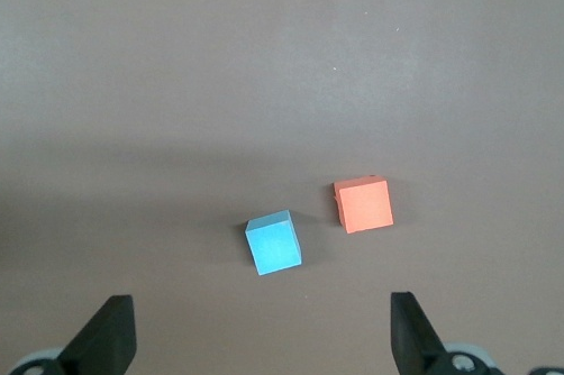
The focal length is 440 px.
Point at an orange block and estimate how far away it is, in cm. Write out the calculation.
Position in the image: (363, 198)
Edges: (338, 208), (389, 199)
Span in the image = sqrt((389 - 338)^2 + (208 - 199)^2) = 52 px
Physical span ≈ 6.6 cm
Depth = focal length * physical span / span in the image = 440 * 6.6 / 52 = 55.8 cm
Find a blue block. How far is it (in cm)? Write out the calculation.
Position in the image: (271, 235)
Edges: (251, 249), (295, 236)
Span in the image = sqrt((295 - 251)^2 + (249 - 236)^2) = 46 px
Physical span ≈ 6.0 cm
Depth = focal length * physical span / span in the image = 440 * 6.0 / 46 = 57.4 cm
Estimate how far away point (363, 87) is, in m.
0.60
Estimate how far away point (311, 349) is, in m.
0.63
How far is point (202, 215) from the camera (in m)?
0.61
